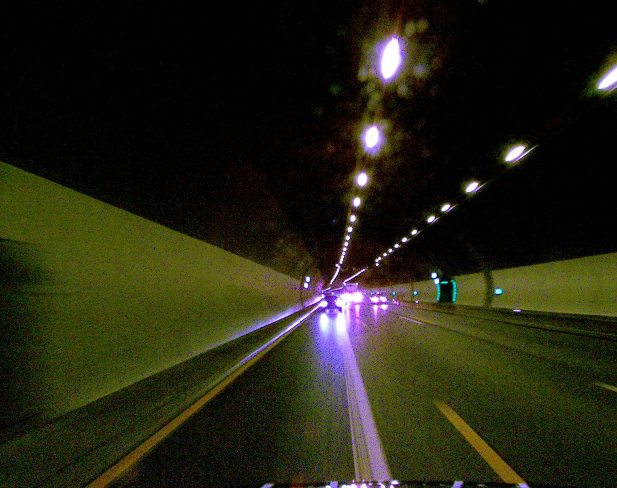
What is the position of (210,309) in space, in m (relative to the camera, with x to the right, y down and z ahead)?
(-2.89, 1.96, 11.02)

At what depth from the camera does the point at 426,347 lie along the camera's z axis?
9459 millimetres

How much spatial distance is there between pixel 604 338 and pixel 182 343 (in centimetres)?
1130

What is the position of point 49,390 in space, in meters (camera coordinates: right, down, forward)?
(-3.23, 1.85, 4.65)

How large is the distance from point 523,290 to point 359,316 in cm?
1188

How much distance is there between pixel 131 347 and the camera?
6.64m

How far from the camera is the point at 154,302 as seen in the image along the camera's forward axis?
778cm

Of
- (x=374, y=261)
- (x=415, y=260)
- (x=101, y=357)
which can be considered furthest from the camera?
(x=374, y=261)

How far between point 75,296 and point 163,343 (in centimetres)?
257

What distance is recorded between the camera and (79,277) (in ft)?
18.7

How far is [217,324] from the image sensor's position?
441 inches

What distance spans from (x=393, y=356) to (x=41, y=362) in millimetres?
6808

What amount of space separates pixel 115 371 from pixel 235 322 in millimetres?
7137

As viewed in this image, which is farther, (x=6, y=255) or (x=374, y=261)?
(x=374, y=261)

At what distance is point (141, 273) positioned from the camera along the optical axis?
24.4 ft

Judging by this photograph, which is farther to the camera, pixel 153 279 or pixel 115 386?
pixel 153 279

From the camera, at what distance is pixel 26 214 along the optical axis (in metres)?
4.78

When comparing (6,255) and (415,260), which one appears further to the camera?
(415,260)

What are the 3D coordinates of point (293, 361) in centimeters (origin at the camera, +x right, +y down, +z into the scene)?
(-35, 294, 895)

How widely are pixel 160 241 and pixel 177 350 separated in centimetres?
243

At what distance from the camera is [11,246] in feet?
15.0

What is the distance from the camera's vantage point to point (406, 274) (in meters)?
62.5

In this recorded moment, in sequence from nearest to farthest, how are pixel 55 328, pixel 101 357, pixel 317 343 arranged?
pixel 55 328
pixel 101 357
pixel 317 343
